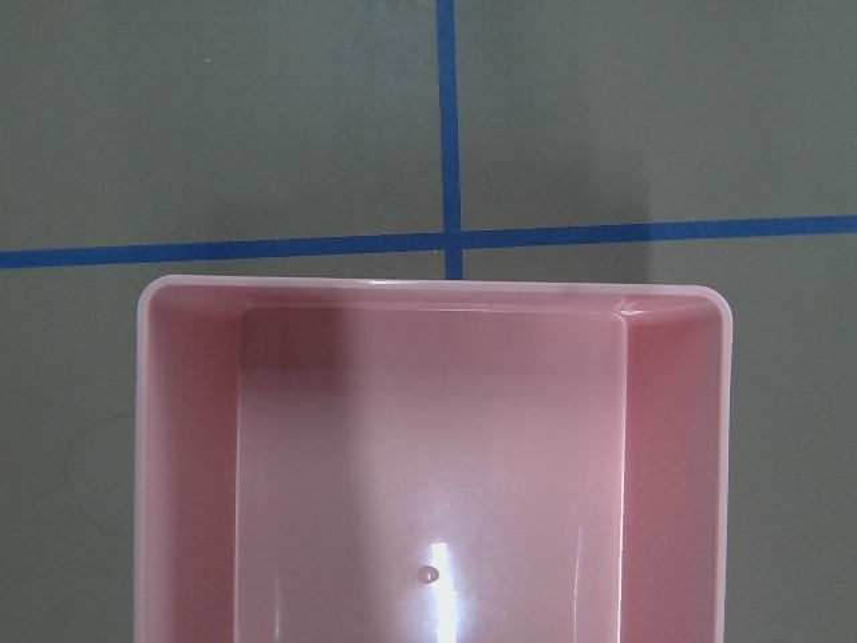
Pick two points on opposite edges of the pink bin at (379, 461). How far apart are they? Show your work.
Actual size ≈ 24.2 cm
Opposite edges: (138, 459), (725, 466)
Size in pixels = √((725 - 138)² + (466 - 459)²) = 587 px
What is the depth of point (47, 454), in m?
0.359
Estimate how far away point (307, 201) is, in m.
0.353
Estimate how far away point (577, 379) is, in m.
0.350
